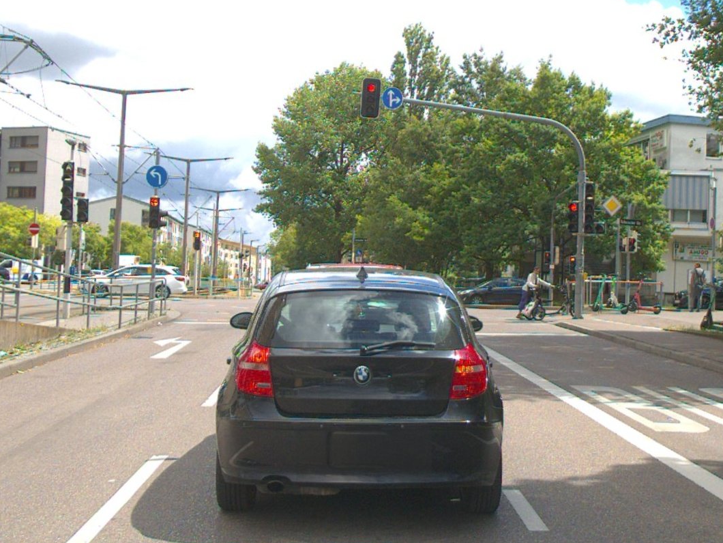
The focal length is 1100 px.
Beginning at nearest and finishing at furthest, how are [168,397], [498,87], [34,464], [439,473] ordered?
[439,473] < [34,464] < [168,397] < [498,87]

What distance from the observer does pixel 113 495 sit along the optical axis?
709cm

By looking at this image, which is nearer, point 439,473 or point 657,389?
point 439,473

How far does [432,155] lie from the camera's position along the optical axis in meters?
72.7

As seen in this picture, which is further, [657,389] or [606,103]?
[606,103]

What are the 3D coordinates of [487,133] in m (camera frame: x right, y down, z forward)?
(6.73, -7.02, 58.58)

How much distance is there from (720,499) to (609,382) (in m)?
7.56

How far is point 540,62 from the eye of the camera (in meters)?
72.9

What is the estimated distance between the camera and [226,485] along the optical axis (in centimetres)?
746

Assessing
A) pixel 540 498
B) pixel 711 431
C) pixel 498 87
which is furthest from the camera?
pixel 498 87

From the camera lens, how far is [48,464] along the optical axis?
8063 mm

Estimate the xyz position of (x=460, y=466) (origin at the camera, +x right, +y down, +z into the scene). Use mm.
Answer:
(537, 1007, 5993)

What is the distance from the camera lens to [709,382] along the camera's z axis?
48.3 ft

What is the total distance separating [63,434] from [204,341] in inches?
442

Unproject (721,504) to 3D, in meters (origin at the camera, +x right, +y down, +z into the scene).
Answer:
(2.30, 1.42, 7.03)

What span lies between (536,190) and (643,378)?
1701 inches

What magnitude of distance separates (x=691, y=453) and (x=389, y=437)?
3958mm

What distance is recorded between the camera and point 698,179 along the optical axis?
63.2m

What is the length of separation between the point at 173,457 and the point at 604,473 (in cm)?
323

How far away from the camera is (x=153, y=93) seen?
54.2m

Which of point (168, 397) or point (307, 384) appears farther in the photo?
point (168, 397)

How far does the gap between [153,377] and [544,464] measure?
22.8 feet

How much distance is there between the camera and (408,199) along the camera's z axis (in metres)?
72.0
